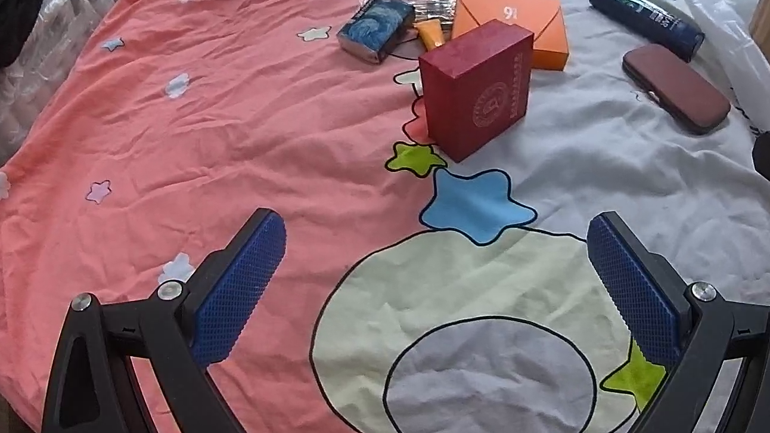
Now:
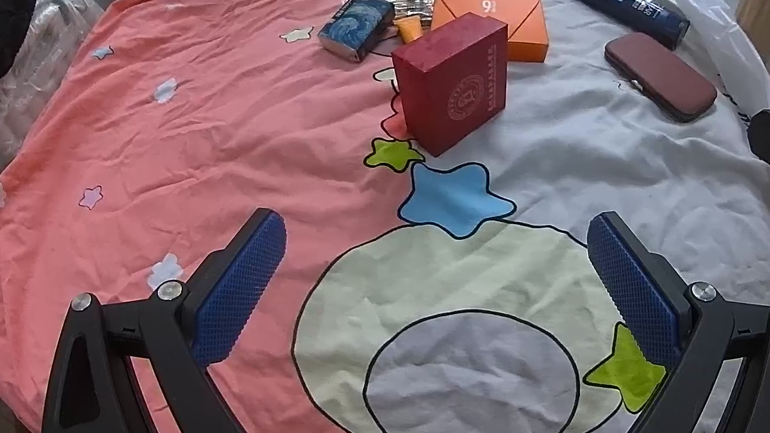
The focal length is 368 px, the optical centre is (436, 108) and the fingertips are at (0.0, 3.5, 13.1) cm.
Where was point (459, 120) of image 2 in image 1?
[482, 127]
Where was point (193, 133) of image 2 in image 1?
[207, 131]
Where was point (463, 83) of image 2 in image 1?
[488, 90]
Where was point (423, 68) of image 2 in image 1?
[452, 74]
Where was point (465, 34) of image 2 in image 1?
[491, 42]
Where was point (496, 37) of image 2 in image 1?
[522, 46]
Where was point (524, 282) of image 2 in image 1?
[543, 289]
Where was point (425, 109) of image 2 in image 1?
[449, 115]
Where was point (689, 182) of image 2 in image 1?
[702, 194]
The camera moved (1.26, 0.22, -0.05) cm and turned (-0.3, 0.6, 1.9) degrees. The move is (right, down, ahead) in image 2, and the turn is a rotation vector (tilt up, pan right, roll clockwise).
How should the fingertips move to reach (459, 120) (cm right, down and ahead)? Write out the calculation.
Match in image 1: (482, 127)
Lens distortion: small
Without the rotation = (482, 127) rotated by (0.3, -0.6, -1.9) degrees = (479, 124)
Disparity in x = 479 - 459 = 20 px
Pixels from centre = 479 - 436 = 43 px
Depth = (focal length * move right - pixels from centre * move ahead) / disparity = (368 * 1.26 - 43 * (-0.05)) / 20 = (463.68 - (-2.15)) / 20 = 465.83 / 20 = 23.3 cm
Right of the camera = (x - centre x) * depth / focal length = (459 - 436) * 23.3 / 368 = 1.5 cm
Down from the camera = (y - centre y) * depth / focal length = (120 - 108) * 23.3 / 368 = 0.8 cm
From the fingertips = (right, down, depth) - fingertips = (1.5, 0.8, 23.3) - (0.0, 3.5, 13.1) = (1.5, -2.7, 10.2) cm
Between the fingers? no
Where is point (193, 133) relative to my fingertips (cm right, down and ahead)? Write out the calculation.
Match in image 1: (207, 131)
Lens distortion: too large to triangulate
Depth by eye: about 25.8 cm
Right of the camera: about -20.2 cm
Down from the camera: about 2.1 cm
From the fingertips = (right, down, depth) - fingertips = (-20.2, 2.1, 25.8) - (0.0, 3.5, 13.1) = (-20.2, -1.4, 12.7) cm
Between the fingers? no
